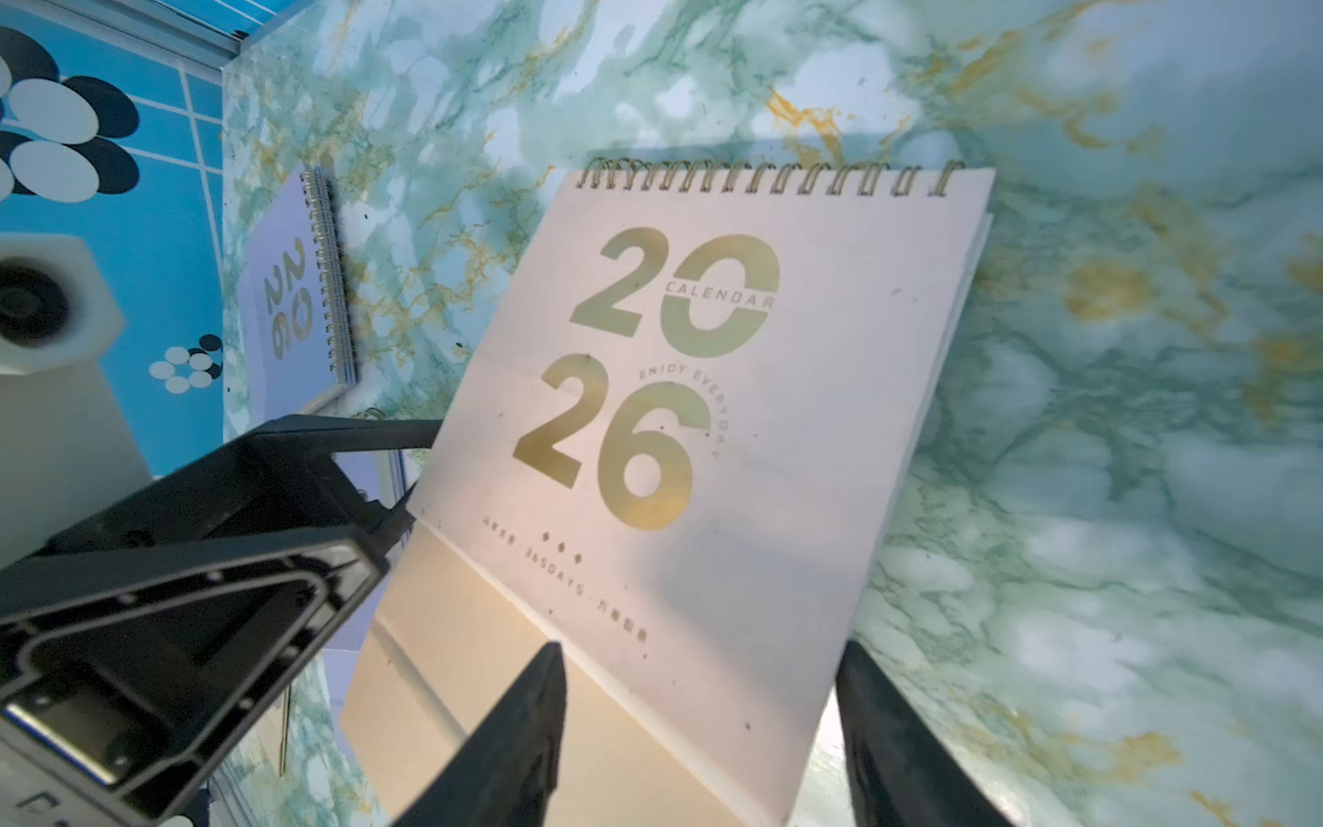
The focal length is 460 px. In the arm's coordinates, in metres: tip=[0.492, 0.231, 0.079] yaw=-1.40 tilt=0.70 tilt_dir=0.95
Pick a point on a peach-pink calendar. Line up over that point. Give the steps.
Peach-pink calendar: pixel (715, 429)
Going straight down, the gripper lands at: (700, 658)
Offset right in the picture ≈ -0.005 m (measured parallel to the ground, though from here the point appears right of the landing spot)
Offset up in the picture ≈ 0.044 m
Picture right, in the arm's axes = (cos(yaw), sin(yaw)) = (cos(-1.40), sin(-1.40)) = (0.170, -0.985)
Picture up, in the arm's axes = (-sin(yaw), cos(yaw)) = (0.985, 0.170)
Move = offset right × picture right + offset up × picture up = -0.005 × (0.170, -0.985) + 0.044 × (0.985, 0.170) = (0.042, 0.012) m
Target = tip + move = (0.492, 0.231) + (0.042, 0.012) = (0.534, 0.243) m
Length of the move = √(0.042² + 0.012²) = 0.044 m
Lined up already (within 0.02 m)? 0.044 ≥ 0.02, so no
